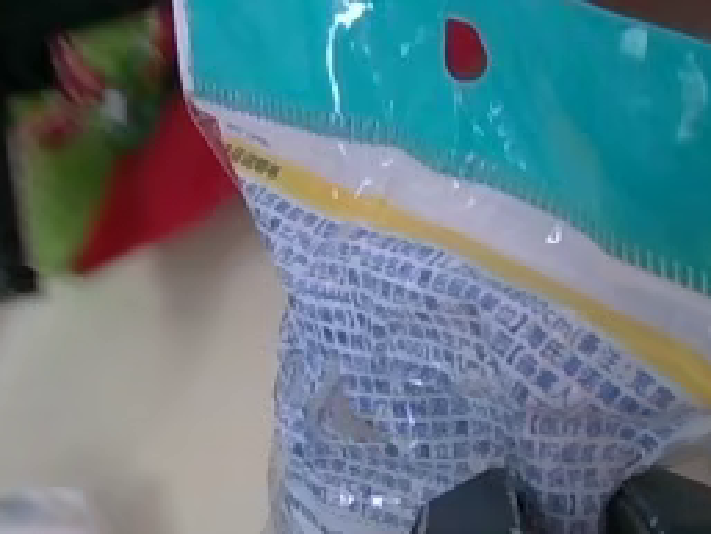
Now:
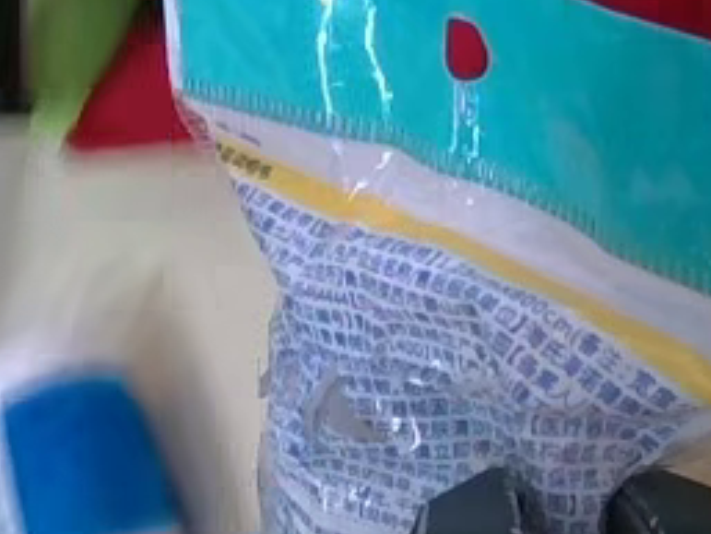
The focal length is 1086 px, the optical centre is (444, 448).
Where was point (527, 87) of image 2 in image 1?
moved
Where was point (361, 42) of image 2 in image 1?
moved
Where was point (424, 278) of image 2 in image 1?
moved
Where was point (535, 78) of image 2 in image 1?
moved
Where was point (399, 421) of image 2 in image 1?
moved
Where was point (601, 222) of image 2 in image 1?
moved
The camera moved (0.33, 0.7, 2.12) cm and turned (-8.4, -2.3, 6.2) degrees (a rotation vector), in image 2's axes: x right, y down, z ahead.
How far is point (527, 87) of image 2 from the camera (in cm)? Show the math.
Match in image 1: it moved, so can't triangulate
Estimated depth ≈ 8.9 cm
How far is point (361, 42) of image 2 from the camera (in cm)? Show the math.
Match in image 1: it moved, so can't triangulate
Estimated depth ≈ 9.5 cm
